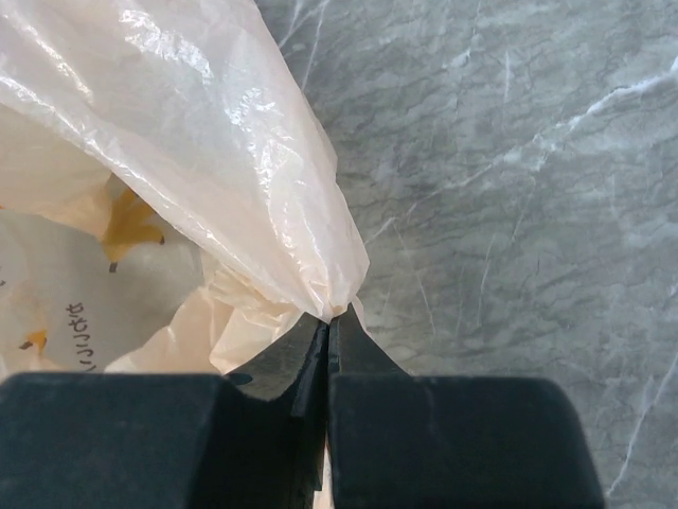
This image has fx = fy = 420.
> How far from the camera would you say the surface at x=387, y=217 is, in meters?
Approximately 0.24 m.
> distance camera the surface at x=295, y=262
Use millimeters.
Roughly 132 mm from the viewpoint.
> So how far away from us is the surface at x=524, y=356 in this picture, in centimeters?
Somewhere near 21 cm.
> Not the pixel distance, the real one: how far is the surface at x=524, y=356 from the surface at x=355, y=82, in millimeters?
The distance is about 186 mm.
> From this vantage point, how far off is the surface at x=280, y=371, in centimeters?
I'd say 8 cm.
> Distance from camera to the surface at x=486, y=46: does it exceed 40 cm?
No.
